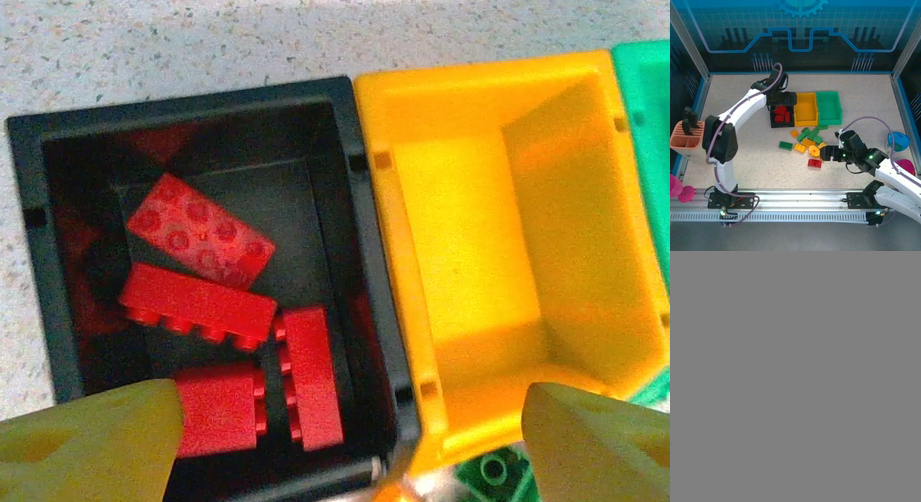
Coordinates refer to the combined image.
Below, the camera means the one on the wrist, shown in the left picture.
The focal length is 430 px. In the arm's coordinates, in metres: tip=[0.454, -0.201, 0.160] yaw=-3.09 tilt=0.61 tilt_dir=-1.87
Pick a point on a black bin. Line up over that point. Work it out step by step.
Black bin: pixel (180, 104)
Going straight down, the gripper lands at: (296, 343)
Gap right in the image ~ -0.048 m
Gap up in the image ~ 0.091 m
Image right, in the arm's axes = (cos(yaw), sin(yaw)) = (cos(-3.09), sin(-3.09)) = (-0.999, -0.052)
Image up, in the arm's axes = (-sin(yaw), cos(yaw)) = (0.052, -0.999)
Move = gap right * image right + gap up * image up = -0.048 * (-0.999, -0.052) + 0.091 * (0.052, -0.999) = (0.053, -0.088) m
Target = tip + move = (0.454, -0.201) + (0.053, -0.088) = (0.507, -0.289) m
Length of the move = sqrt(0.053**2 + (-0.088)**2) = 0.103 m
Lined up before the move (within 0.02 m)? 0.103 >= 0.02, so no
